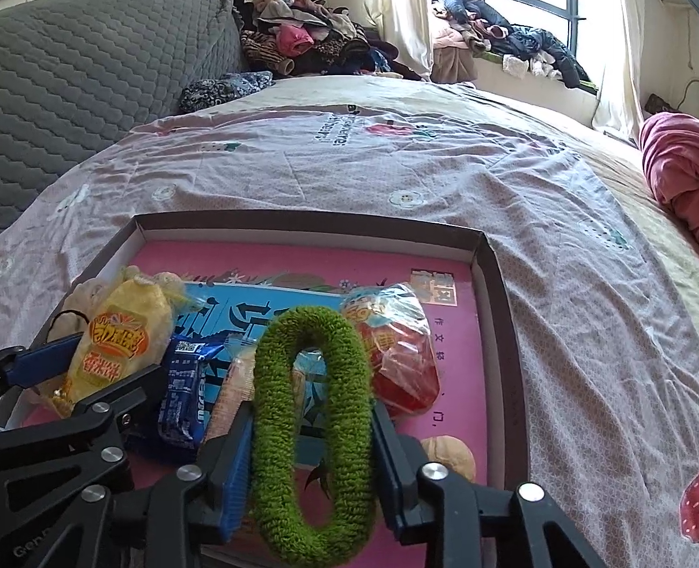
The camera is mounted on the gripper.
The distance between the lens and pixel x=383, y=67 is 1509 mm.
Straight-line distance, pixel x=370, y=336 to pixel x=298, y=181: 245 mm.
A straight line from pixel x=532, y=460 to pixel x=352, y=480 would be 121 mm long.
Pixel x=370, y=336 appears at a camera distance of 134 mm.
